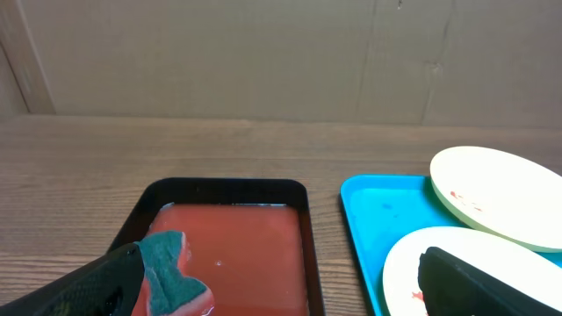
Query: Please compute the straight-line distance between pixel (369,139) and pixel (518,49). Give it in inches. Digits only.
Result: 13.3
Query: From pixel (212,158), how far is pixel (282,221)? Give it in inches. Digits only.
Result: 7.4
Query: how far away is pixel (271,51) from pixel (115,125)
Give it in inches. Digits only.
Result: 13.7
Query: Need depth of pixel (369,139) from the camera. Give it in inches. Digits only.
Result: 21.7
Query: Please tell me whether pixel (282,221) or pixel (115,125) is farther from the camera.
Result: pixel (115,125)
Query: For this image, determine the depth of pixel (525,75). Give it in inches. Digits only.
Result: 22.5
